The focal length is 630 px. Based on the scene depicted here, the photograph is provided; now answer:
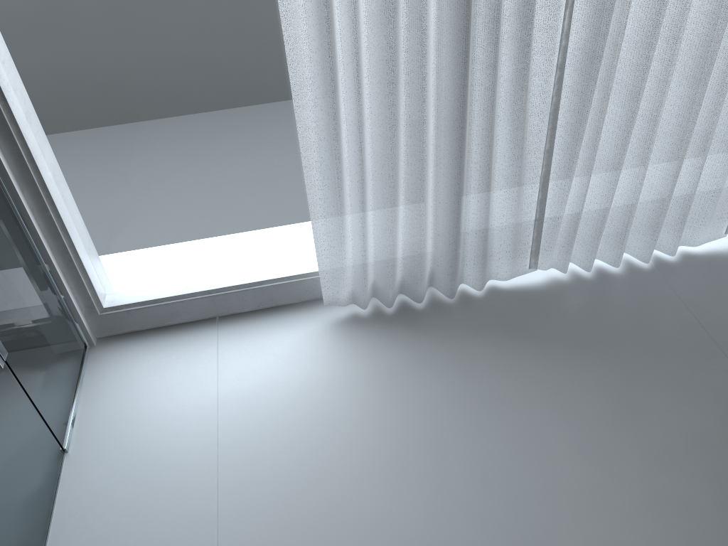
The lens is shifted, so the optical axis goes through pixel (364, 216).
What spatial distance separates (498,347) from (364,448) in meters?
0.46

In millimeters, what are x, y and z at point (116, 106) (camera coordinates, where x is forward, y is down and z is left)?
(1433, -251, 565)

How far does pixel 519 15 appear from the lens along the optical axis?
1.33 metres

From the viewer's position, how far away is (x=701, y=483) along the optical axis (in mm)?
1349

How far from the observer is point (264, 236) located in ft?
5.70

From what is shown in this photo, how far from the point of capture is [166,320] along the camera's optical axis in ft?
5.86

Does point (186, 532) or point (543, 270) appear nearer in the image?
point (186, 532)

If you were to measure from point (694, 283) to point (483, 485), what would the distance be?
2.96 ft

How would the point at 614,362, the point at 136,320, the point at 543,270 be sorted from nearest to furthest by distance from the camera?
the point at 614,362, the point at 136,320, the point at 543,270

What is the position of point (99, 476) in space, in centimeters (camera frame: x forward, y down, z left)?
(145, 60, 61)

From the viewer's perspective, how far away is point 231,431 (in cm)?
152

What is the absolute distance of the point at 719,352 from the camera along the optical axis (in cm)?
161

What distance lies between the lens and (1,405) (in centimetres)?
125

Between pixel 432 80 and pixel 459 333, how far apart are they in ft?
2.29

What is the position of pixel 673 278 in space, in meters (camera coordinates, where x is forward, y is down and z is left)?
(1.83, 0.18, -0.90)

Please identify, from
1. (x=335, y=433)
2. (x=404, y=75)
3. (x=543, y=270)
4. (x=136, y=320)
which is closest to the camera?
(x=404, y=75)

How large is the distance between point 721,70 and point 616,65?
0.30 meters

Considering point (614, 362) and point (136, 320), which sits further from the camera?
point (136, 320)

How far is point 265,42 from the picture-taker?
4.61 ft

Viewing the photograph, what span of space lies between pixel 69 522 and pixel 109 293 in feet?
1.97

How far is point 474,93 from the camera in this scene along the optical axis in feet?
4.82

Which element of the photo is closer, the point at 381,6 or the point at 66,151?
the point at 381,6

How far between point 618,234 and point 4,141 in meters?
1.59
